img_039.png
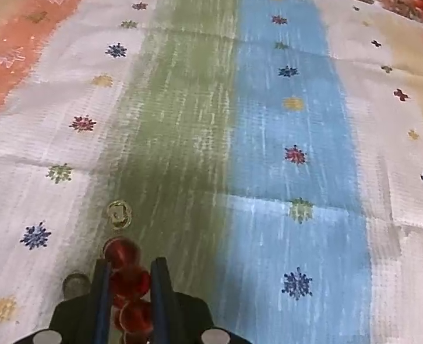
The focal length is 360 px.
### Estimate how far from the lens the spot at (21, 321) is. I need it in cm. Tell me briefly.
Depth: 19.4 centimetres.

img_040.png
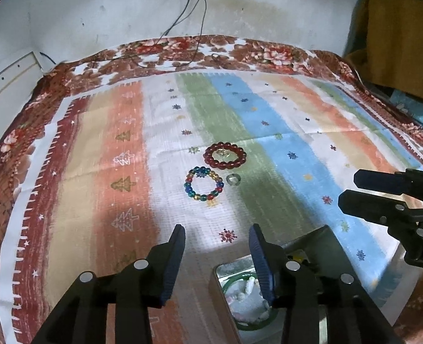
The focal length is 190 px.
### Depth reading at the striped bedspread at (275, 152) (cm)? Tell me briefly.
Roughly 36.3 centimetres from the viewpoint.

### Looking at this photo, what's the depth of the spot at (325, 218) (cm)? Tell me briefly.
Roughly 26.2 centimetres from the viewpoint.

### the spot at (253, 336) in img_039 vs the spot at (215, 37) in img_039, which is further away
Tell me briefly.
The spot at (215, 37) in img_039, by depth.

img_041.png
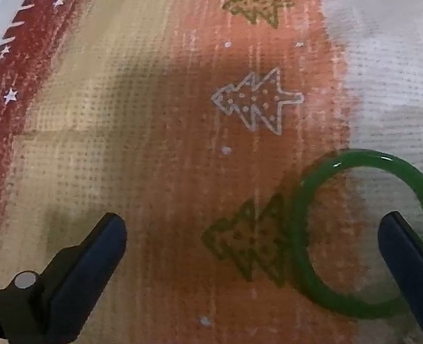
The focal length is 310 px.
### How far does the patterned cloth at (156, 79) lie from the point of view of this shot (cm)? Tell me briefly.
Somewhere near 16.0 centimetres.

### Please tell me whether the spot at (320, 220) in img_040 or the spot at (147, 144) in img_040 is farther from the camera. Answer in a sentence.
My answer is the spot at (147, 144) in img_040.

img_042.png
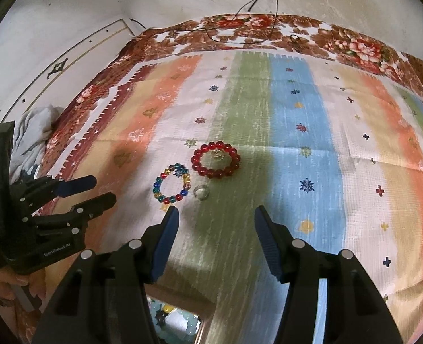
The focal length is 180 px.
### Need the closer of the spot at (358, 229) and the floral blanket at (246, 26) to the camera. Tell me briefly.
Closer: the spot at (358, 229)

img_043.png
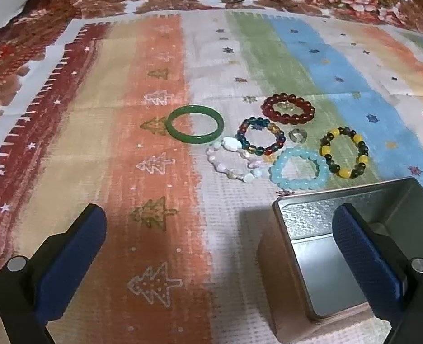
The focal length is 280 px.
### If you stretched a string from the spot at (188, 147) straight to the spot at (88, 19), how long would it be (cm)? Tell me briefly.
Somewhere around 57.7 centimetres.

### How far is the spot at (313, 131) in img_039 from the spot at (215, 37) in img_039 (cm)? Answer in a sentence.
They're about 16.9 centimetres apart.

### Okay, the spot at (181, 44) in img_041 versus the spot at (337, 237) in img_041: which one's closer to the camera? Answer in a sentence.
That would be the spot at (337, 237) in img_041.

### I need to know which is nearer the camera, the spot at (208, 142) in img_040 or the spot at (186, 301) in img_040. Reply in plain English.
The spot at (186, 301) in img_040, by the look of it.

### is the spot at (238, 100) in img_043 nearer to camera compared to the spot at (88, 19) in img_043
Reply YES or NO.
YES

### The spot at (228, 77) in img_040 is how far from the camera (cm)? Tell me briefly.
Somewhere near 62.3 centimetres.

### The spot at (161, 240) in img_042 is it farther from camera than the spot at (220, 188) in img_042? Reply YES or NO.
NO

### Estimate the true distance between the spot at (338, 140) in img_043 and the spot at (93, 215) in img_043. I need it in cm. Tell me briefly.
Somewhere around 32.6 centimetres.

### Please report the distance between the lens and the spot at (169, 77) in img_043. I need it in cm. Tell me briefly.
Around 42.6 centimetres.

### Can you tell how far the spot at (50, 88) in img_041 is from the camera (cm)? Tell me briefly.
17.3 centimetres from the camera.

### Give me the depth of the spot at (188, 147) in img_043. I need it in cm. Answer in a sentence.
The spot at (188, 147) in img_043 sits about 32.0 centimetres away.

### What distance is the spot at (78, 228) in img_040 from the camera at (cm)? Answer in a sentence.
I'd say 22.1 centimetres.

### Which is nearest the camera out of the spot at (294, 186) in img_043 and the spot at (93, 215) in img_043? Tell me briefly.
Looks like the spot at (93, 215) in img_043.

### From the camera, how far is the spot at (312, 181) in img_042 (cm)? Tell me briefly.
Looks like 22.0 centimetres.

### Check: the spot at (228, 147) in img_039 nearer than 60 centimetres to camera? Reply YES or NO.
YES

